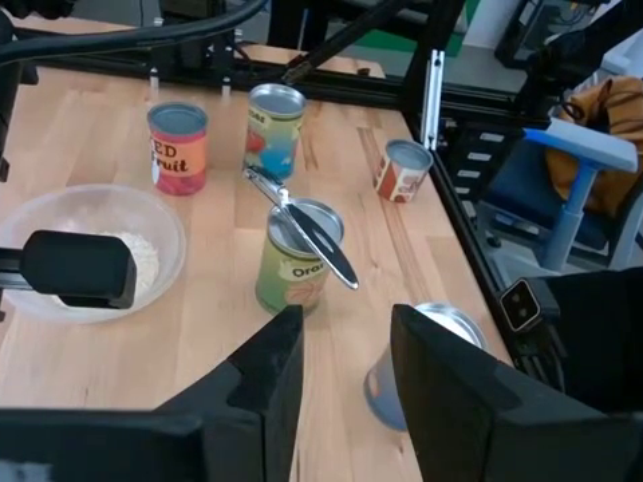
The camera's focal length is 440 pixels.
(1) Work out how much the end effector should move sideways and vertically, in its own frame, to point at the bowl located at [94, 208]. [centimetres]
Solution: In the gripper's own frame, pointing the fingers straight at the bowl located at [94, 208] calls for a shift of 22.1 cm left and 5.6 cm down.
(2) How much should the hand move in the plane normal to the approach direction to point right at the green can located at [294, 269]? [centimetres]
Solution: The gripper should go 2.1 cm left and 9.0 cm down.
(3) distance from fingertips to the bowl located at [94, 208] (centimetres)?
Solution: Something like 39.3 cm.
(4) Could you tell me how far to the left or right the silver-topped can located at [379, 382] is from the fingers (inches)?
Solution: That's 2.0 in right.
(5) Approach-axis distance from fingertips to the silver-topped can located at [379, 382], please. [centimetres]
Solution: 20.0 cm in the pointing direction.
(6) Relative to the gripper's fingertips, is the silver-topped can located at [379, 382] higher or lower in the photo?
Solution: In the photo, the silver-topped can located at [379, 382] appears lower than the gripper's fingertips.
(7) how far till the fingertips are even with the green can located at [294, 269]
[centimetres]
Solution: 24.4 cm forward.
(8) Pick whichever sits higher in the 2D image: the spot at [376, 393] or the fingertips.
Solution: The fingertips are higher in the 2D image.
